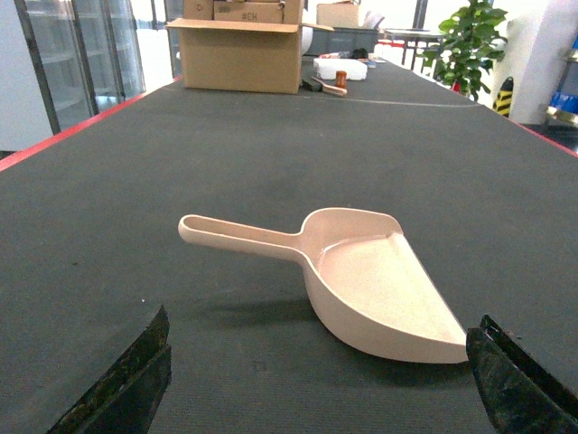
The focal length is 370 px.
camera depth of the surface at (517,243): 51.0 centimetres
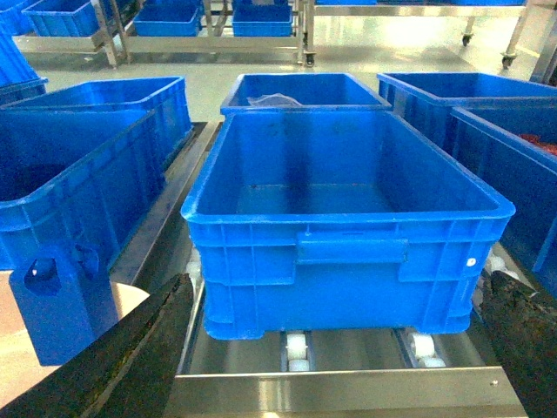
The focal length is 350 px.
camera depth of the surface at (122,328): 7.5 centimetres
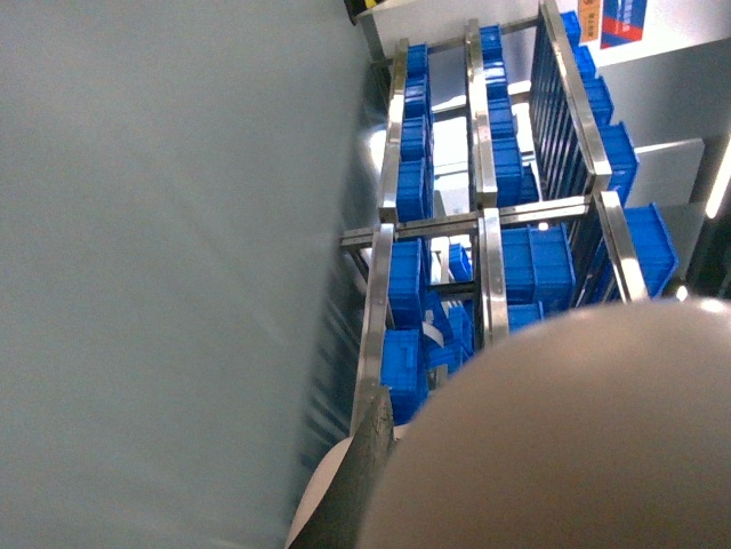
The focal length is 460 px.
camera depth of the surface at (605,418): 6.1 centimetres
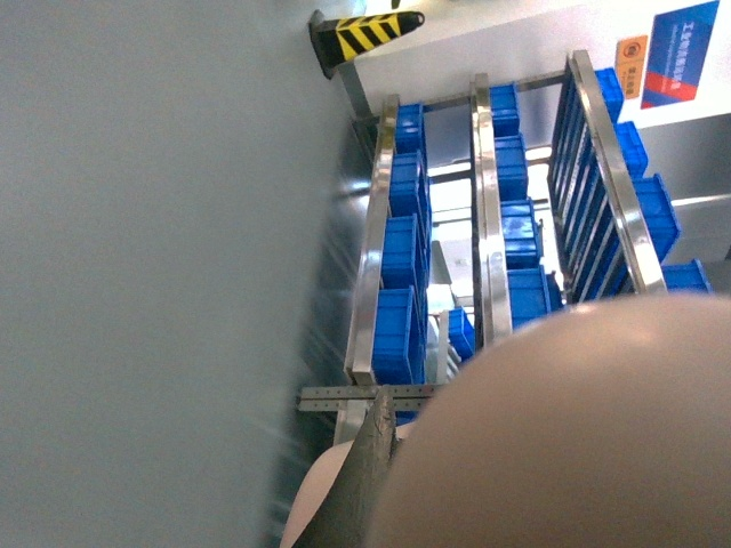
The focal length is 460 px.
camera depth of the surface at (519,410): 6.4 centimetres
